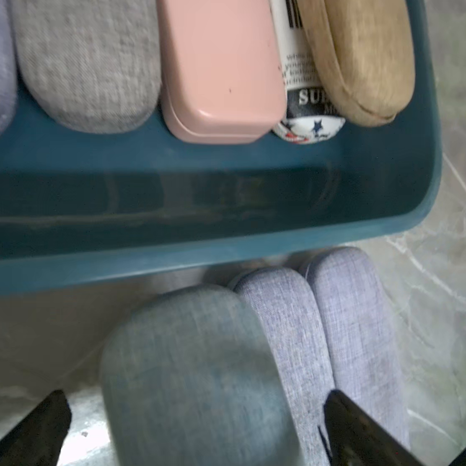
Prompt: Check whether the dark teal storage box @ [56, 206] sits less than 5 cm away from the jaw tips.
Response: no

